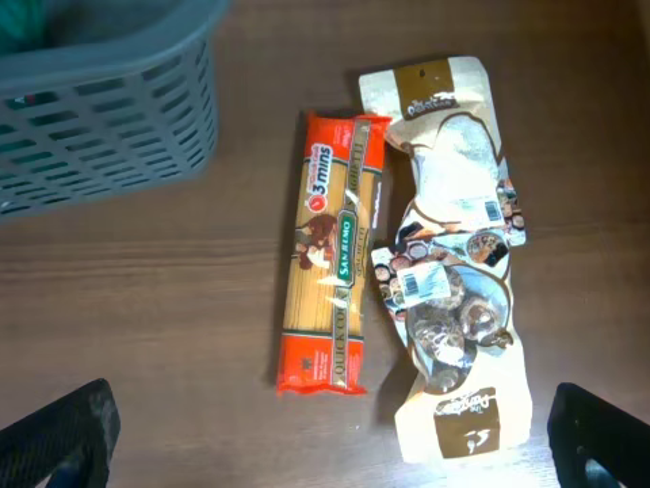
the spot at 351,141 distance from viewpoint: 0.47 metres.
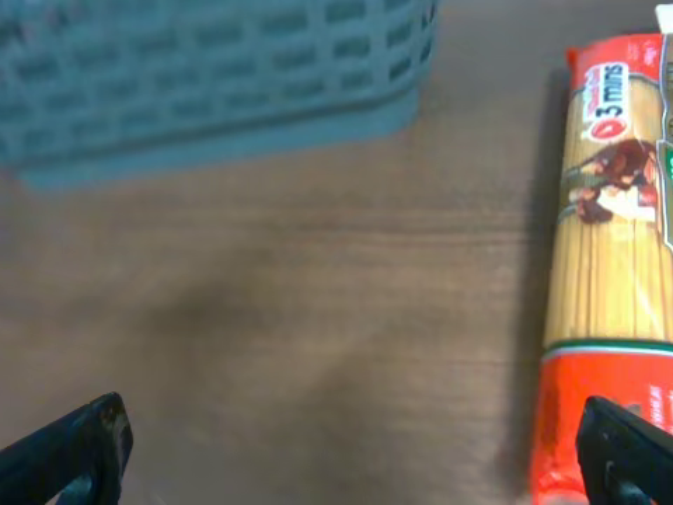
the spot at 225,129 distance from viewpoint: 0.32 metres.
